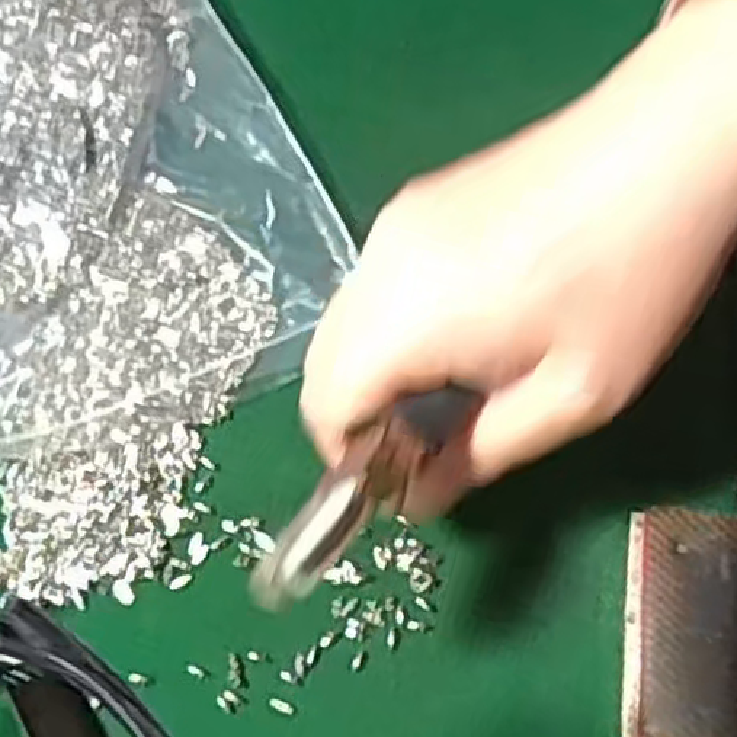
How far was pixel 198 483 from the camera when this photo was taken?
30.9 cm

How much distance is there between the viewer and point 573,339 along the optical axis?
0.231 meters

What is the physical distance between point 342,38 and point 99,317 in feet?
0.435

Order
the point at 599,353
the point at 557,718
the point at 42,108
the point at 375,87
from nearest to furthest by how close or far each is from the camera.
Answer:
the point at 599,353 → the point at 557,718 → the point at 42,108 → the point at 375,87

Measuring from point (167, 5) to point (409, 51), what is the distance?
0.083 metres

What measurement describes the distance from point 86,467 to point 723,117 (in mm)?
188

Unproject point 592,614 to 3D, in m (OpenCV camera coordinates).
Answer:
(0.063, 0.069, 0.302)

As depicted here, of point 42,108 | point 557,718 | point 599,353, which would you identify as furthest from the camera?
point 42,108

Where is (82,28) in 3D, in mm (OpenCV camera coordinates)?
(-92, -109, 342)

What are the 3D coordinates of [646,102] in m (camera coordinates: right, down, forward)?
(0.060, -0.058, 0.243)

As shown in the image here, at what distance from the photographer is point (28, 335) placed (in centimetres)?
31.6

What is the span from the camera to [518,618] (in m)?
0.300

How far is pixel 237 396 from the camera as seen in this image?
1.044ft

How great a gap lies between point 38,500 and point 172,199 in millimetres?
104

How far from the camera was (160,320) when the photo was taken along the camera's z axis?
31.8cm

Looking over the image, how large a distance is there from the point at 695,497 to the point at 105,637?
0.173m

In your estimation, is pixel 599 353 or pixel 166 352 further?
pixel 166 352

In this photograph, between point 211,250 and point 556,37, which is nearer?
point 211,250

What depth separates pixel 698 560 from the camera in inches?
11.98

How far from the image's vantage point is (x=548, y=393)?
23.4 centimetres

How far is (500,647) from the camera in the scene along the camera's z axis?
0.975ft

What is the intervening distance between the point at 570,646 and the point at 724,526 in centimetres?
5.5

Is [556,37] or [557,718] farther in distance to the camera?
[556,37]
